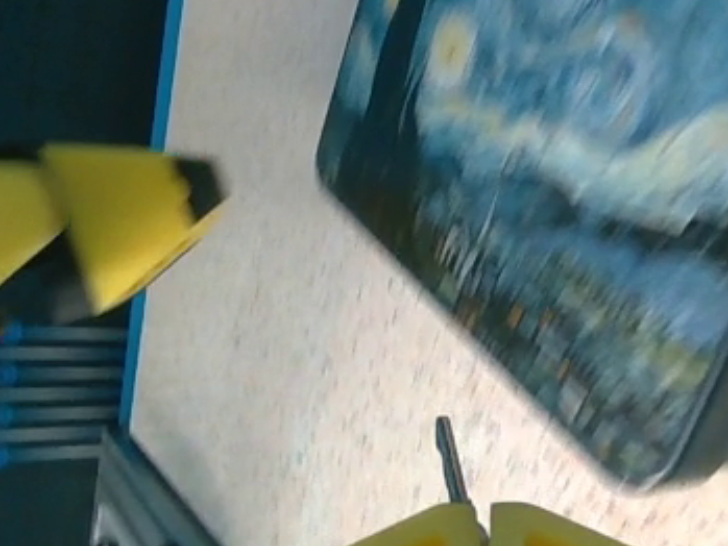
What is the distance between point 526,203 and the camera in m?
0.183

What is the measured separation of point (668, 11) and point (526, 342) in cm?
7.6

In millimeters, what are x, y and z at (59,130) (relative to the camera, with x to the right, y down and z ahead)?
(-261, -124, 741)

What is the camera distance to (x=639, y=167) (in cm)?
15.4

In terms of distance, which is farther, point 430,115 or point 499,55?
point 430,115

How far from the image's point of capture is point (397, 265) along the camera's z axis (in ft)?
0.758

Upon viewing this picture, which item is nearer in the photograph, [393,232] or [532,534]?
[532,534]

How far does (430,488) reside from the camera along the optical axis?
1.114ft

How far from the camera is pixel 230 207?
0.560 m

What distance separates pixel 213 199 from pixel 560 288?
13.6 cm

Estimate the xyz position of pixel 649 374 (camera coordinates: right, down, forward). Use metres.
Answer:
(0.054, 0.019, 0.149)

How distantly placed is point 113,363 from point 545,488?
59.1cm

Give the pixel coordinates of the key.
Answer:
(453, 463)

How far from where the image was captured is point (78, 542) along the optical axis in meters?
0.803

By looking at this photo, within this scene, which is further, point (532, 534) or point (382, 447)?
point (382, 447)

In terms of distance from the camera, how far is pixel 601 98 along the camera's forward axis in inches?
6.45

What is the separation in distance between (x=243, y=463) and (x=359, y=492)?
5.53 inches

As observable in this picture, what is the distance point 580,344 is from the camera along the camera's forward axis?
0.166m
